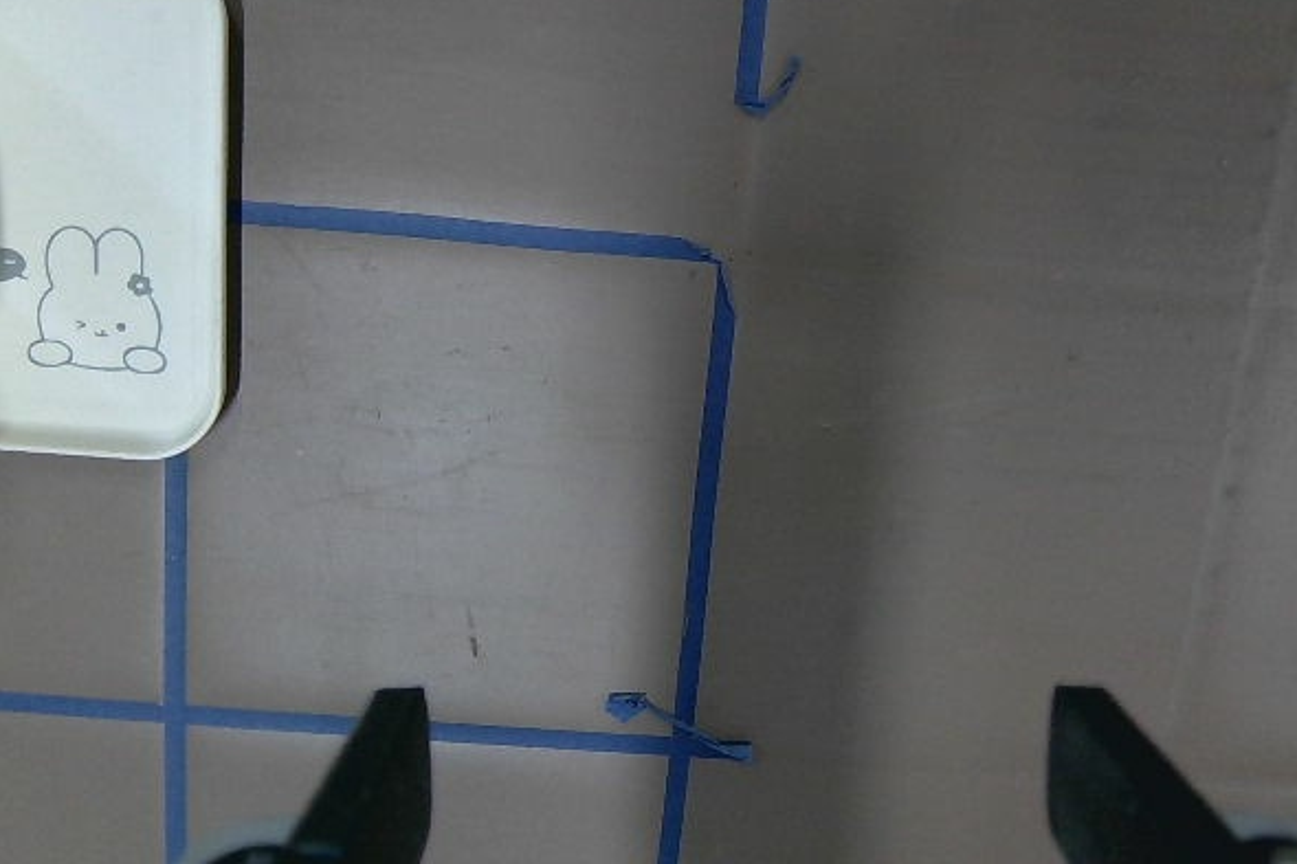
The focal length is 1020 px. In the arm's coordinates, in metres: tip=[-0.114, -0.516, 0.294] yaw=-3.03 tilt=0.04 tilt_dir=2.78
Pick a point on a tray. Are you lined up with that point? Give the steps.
Tray: pixel (95, 29)
Where the gripper would land: (678, 380)
Gap right in the image ≈ -0.240 m
Gap up in the image ≈ 0.157 m
Image right, in the arm's axes = (cos(yaw), sin(yaw)) = (cos(-3.03), sin(-3.03)) = (-0.994, -0.111)
Image up, in the arm's axes = (-sin(yaw), cos(yaw)) = (0.111, -0.994)
Move = gap right × image right + gap up × image up = -0.240 × (-0.994, -0.111) + 0.157 × (0.111, -0.994) = (0.256, -0.129) m
Target = tip + move = (-0.114, -0.516) + (0.256, -0.129) = (0.142, -0.645) m
Distance to move = √(0.256² + (-0.129)²) = 0.287 m
Lined up (within 0.02 m)? 0.287 ≥ 0.02, so no
